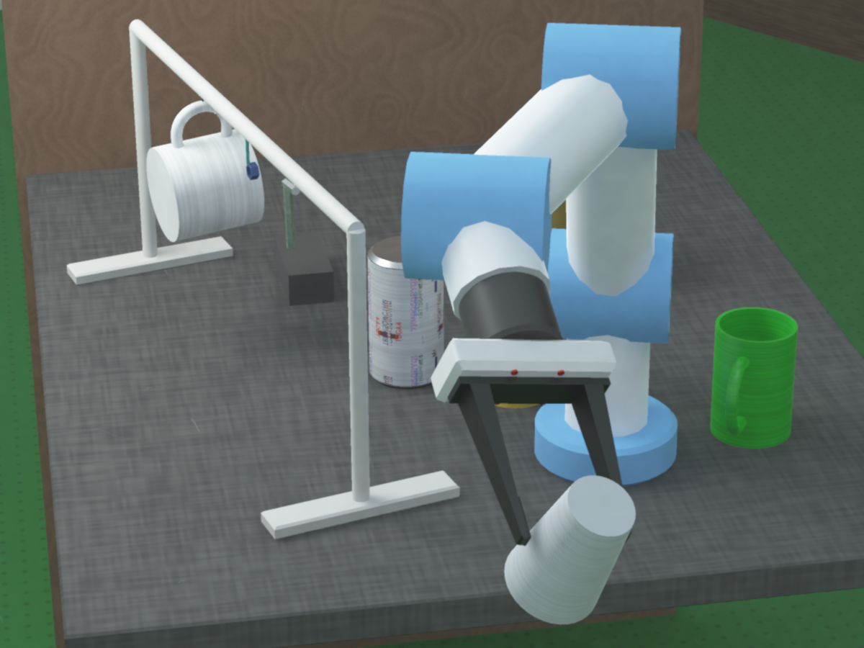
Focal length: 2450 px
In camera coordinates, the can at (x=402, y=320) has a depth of 7.0 ft.
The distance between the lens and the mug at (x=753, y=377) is 6.6 ft.
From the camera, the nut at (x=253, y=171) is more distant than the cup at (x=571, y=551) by 1.7 ft.
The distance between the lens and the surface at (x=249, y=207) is 7.1 ft.
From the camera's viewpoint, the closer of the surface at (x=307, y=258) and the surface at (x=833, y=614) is the surface at (x=307, y=258).
